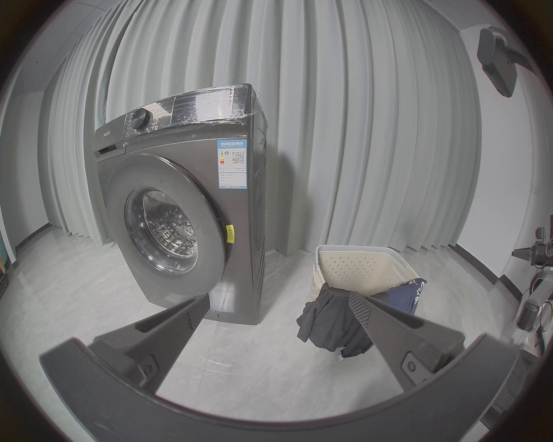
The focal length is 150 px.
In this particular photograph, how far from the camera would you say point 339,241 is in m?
1.05

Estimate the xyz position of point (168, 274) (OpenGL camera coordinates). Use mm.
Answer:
(-372, -185, -436)

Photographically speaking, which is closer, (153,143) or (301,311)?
(153,143)

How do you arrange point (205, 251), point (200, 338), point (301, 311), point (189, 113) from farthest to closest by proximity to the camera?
point (301, 311)
point (200, 338)
point (205, 251)
point (189, 113)

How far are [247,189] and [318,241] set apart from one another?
80.8 centimetres

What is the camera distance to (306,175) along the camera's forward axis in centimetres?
90.2

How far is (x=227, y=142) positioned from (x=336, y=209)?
87.7 centimetres

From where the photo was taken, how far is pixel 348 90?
0.66 m

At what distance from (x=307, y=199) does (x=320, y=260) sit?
0.50 m

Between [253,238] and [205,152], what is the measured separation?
0.818ft

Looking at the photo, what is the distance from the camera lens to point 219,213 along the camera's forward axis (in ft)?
1.19

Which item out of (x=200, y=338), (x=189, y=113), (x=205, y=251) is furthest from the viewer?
(x=200, y=338)

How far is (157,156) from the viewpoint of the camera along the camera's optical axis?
272 mm

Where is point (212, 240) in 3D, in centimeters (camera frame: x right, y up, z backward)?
(-15.6, -4.8, -34.8)

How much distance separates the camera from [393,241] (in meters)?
1.12

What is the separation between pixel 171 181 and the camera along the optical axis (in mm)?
293

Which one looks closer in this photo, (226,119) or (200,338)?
(226,119)

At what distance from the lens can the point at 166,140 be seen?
283mm

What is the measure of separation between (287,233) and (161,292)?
783 mm

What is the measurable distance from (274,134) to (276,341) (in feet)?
3.40

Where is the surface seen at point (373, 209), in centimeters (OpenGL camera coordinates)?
(67.4, 8.3, -93.6)

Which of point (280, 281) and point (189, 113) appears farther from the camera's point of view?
point (280, 281)

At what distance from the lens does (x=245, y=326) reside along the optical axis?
57.7 cm
